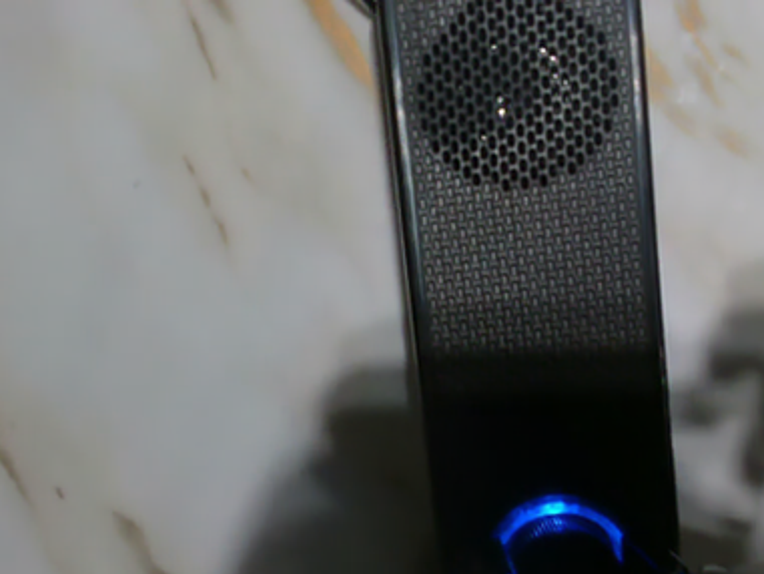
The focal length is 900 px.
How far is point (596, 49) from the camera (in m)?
0.206
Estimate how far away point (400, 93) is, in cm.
21.0
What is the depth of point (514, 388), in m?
0.217
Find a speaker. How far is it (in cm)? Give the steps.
Position in the image: (514, 79)
Opposite edges: (408, 297), (656, 278)
Size in the image = sqrt((656 - 408)^2 + (297 - 278)^2) = 249 px
Physical size: about 5.8 cm
Distance = focal length * physical size / size in the image = 900 * 5.8 / 249 = 21.0 cm
